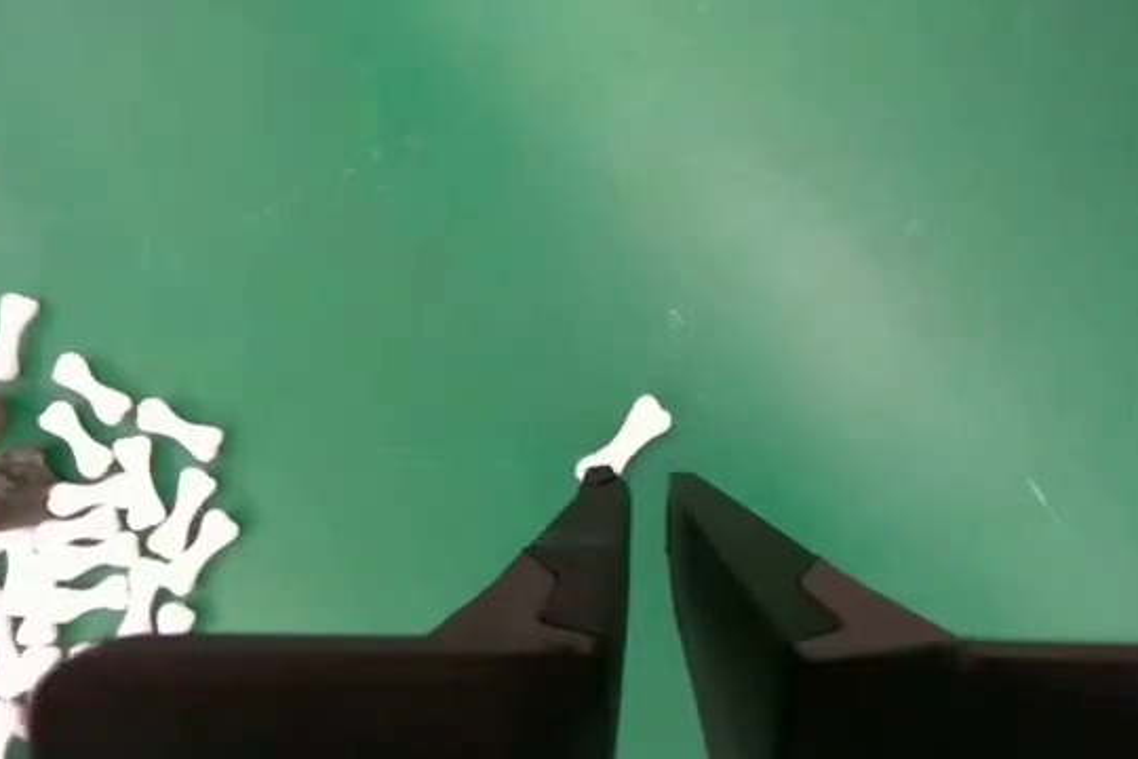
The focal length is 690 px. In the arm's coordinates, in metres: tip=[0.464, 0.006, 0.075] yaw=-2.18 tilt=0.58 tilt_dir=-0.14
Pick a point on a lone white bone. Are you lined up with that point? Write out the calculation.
Lone white bone: at (626, 437)
Where the gripper would land: (696, 494)
Gap right in the picture: about -0.016 m
Gap up in the picture: about 0.014 m
Picture right, in the arm's axes = (cos(yaw), sin(yaw)) = (cos(-2.18), sin(-2.18)) = (-0.572, -0.820)
Picture up, in the arm's axes = (-sin(yaw), cos(yaw)) = (0.820, -0.572)
Move = gap right * picture right + gap up * picture up = -0.016 * (-0.572, -0.820) + 0.014 * (0.820, -0.572) = (0.021, 0.005) m
New position = tip + move = (0.464, 0.006) + (0.021, 0.005) = (0.485, 0.011) m
Length of the move = sqrt(0.021^2 + 0.005^2) = 0.022 m
Lined up (within 0.02 m)? 0.022 >= 0.02, so no
